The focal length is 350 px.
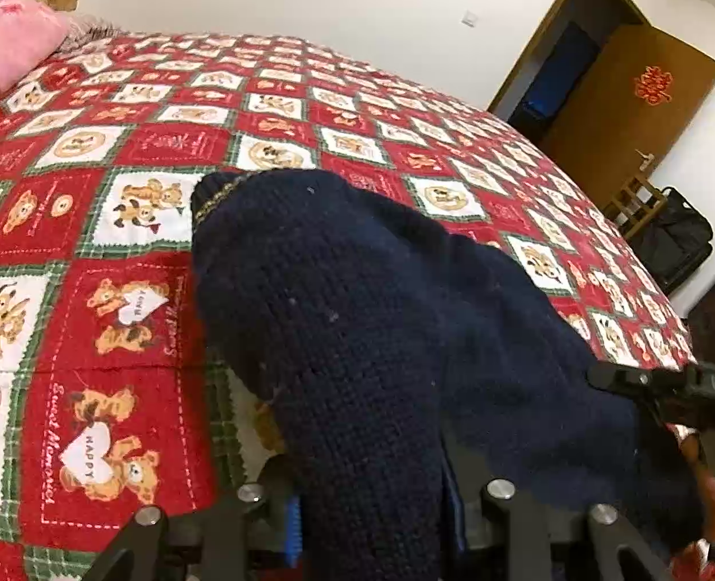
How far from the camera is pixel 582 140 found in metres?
2.12

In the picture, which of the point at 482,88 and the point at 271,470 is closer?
the point at 271,470

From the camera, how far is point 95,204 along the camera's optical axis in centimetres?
19.1

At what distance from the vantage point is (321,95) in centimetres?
51.7

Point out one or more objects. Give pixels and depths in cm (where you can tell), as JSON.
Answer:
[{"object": "bed", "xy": [98, 300], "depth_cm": 15.2}, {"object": "brown door", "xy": [626, 116], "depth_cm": 173.9}, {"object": "dark bag", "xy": [672, 237]}, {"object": "navy knitted sweater", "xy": [339, 323], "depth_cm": 9.8}, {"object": "pink pillow", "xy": [1, 53]}]

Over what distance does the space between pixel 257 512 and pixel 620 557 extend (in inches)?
3.34

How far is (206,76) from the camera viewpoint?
0.45 metres

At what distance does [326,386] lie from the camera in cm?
8.9

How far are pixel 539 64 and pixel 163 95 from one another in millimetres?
4451

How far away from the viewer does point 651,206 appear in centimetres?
162.4

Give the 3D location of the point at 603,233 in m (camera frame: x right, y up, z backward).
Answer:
(0.547, 0.147, -0.642)

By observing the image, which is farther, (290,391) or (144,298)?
(144,298)

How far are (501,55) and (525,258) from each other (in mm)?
2194

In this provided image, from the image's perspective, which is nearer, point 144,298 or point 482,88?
point 144,298

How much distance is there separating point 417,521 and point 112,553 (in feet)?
0.24

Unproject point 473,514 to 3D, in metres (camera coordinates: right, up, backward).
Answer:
(0.027, -0.052, -0.067)

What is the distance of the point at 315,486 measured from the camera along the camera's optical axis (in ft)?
0.25

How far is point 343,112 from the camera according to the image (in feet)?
1.59
